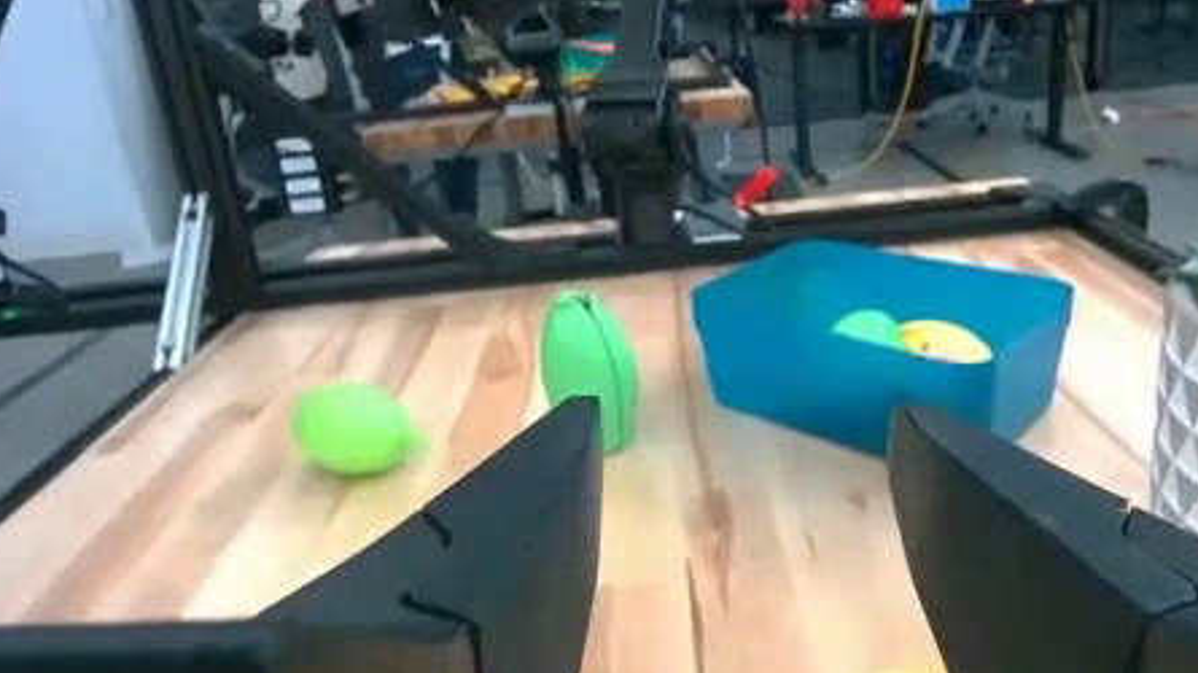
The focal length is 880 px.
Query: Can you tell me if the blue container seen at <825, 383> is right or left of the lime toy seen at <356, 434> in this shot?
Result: Right.
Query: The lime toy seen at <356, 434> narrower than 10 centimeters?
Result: Yes.
